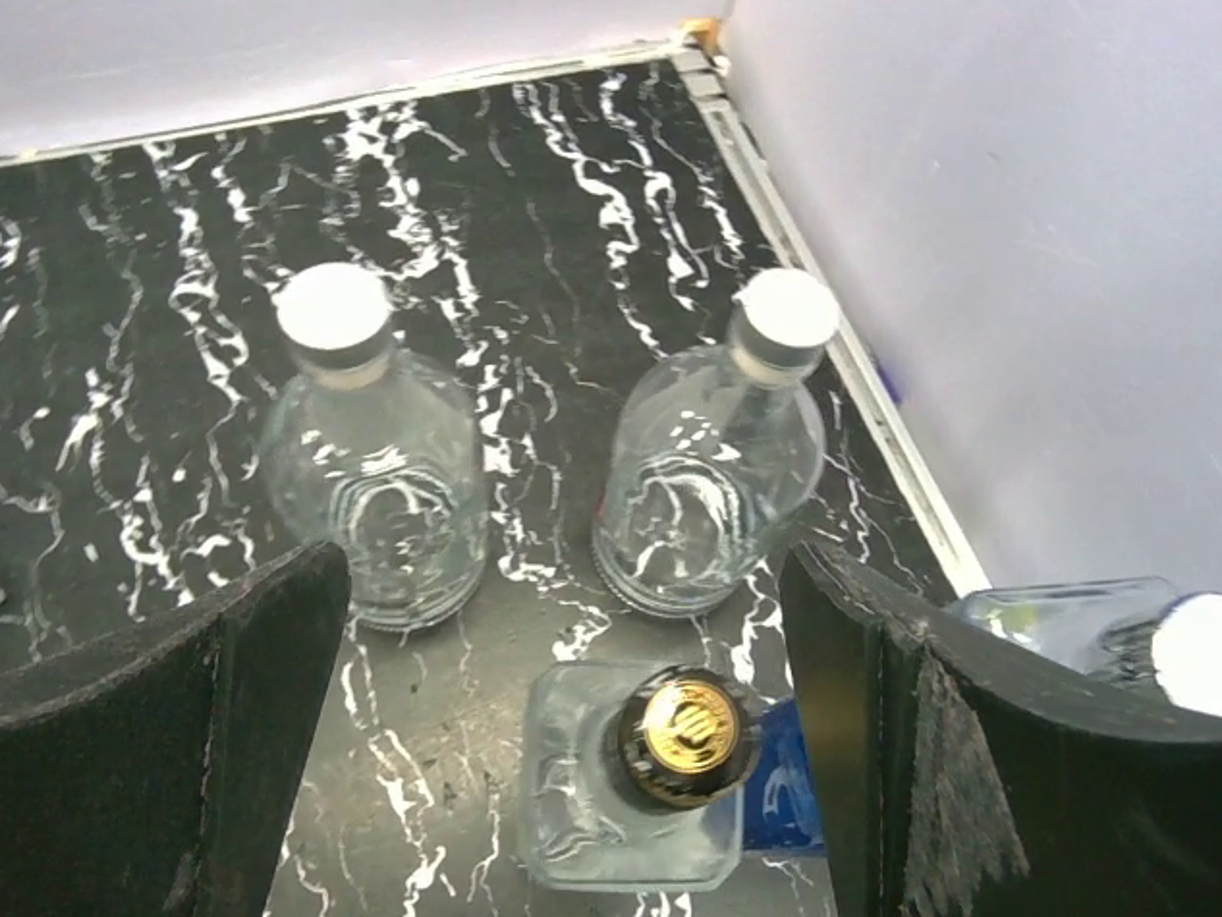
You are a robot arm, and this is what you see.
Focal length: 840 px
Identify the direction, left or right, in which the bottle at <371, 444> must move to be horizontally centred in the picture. Right.
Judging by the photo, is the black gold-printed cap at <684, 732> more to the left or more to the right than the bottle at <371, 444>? Right.
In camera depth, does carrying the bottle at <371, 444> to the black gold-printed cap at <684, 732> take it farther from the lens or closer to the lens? Closer.
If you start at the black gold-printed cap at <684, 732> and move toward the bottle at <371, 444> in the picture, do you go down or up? Up.
